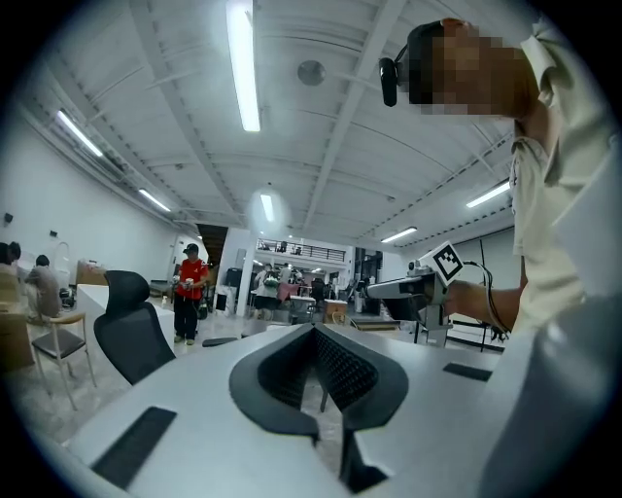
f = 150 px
Query: Which of point 366,148 and point 345,210 is at the front, depth-wise?
Result: point 366,148
Query: So how far away from us is point 294,192 in this picture? I need it in feet. Just the number.
Result: 9.2
Query: How far is point 226,240 from where the picture was taken? I need it in feet. Just the number.
Result: 14.5
Query: Can you estimate how far point 345,210 is from point 226,240? I need it in feet. Just the number.
Result: 12.3
Query: Find the distance between point 441,185 and the camera. I need it in feet. Just the number.
Result: 6.0
Query: Camera distance of point 328,301? I need it in feet. Just the number.
Result: 14.2
Query: If I'm looking through this camera, how far away is point 425,234? I need it in feet. Just the number.
Result: 12.6
